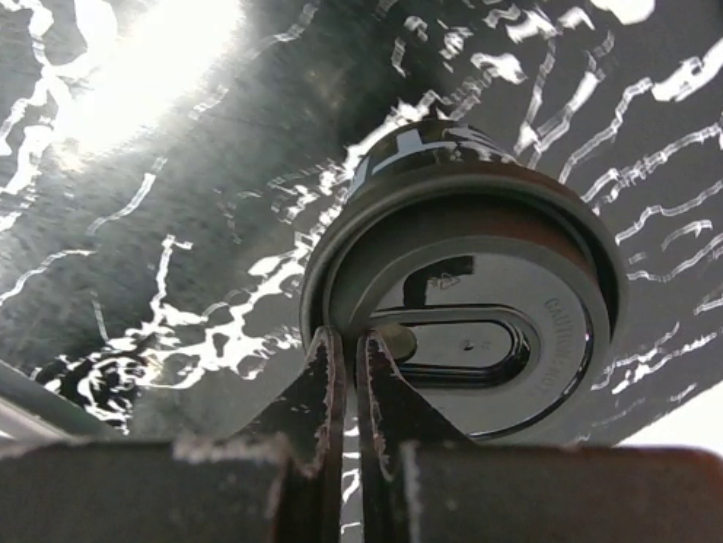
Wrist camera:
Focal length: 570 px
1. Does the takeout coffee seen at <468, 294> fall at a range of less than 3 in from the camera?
no
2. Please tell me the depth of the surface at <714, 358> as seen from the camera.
14.1 in
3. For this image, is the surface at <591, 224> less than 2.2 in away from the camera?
no
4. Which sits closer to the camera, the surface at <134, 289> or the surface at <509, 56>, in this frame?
the surface at <509, 56>
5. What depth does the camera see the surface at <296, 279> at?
11.5 in
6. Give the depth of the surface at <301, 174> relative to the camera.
10.3 in
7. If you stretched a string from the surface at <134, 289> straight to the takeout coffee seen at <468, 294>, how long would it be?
7.9 in
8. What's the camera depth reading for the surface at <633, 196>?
11.4 in
